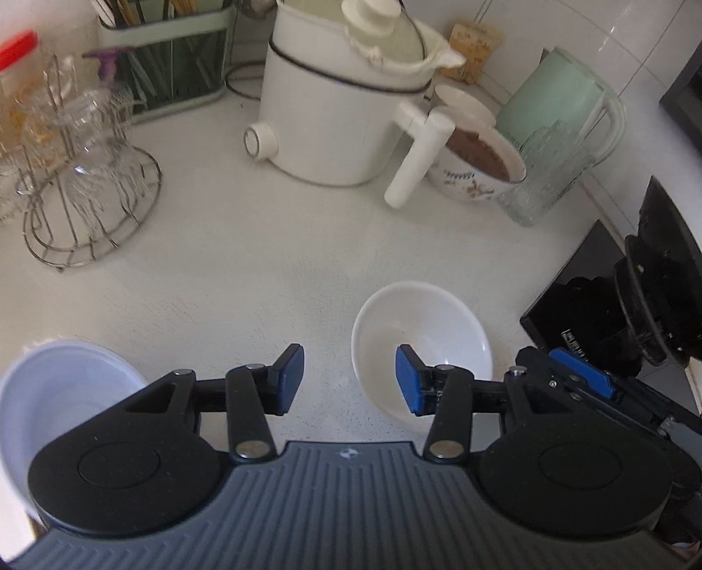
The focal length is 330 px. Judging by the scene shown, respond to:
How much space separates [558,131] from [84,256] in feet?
1.792

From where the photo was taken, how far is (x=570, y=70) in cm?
34.6

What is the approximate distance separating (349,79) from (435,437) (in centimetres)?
25.7

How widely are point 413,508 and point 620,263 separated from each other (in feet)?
1.802

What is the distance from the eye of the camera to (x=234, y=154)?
334 millimetres

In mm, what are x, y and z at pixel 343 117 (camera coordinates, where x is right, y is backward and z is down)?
(-6, -265, -138)

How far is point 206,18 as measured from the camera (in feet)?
0.844

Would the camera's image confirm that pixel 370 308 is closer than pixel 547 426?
No

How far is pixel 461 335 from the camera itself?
0.255m

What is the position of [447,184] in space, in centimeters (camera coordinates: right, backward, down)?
(11.6, -37.1, -10.8)

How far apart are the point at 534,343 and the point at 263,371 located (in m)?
0.327

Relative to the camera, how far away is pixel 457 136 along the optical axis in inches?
15.88

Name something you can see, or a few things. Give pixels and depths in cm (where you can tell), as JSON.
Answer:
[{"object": "white counter", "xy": [263, 272], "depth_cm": 27.2}, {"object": "pale blue bowl", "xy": [57, 395]}, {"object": "small white bowl", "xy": [421, 333], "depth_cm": 27.9}, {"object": "white electric pot", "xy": [342, 114], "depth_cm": 26.2}]

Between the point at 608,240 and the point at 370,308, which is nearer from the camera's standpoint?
the point at 370,308

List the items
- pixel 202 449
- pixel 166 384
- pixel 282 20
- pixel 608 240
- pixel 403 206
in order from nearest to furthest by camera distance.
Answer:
pixel 202 449
pixel 166 384
pixel 282 20
pixel 403 206
pixel 608 240

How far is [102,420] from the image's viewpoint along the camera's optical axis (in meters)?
0.056

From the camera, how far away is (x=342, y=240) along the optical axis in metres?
0.314

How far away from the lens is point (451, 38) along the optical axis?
58.7 centimetres
